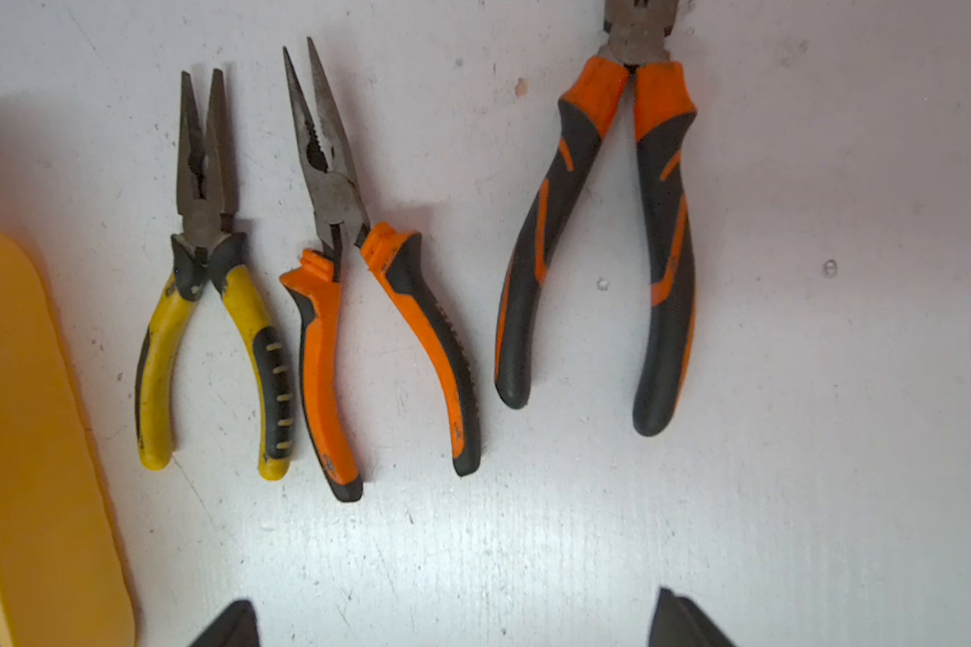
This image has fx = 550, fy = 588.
<question>Taking the yellow-handled pliers at (208, 248) as the fixed target, in which direction, right or left, must the orange-and-black pliers at (642, 15) travel within the frame?</question>
<answer>left</answer>
<question>which way vertically in the image should the gripper go to back away from the orange-and-black pliers at (642, 15), down or up?</question>
<answer>down</answer>
<question>Which direction in the image, down or up, should the orange-and-black pliers at (642, 15) be moved toward the yellow-handled pliers at (208, 248)?</question>
<answer>down</answer>
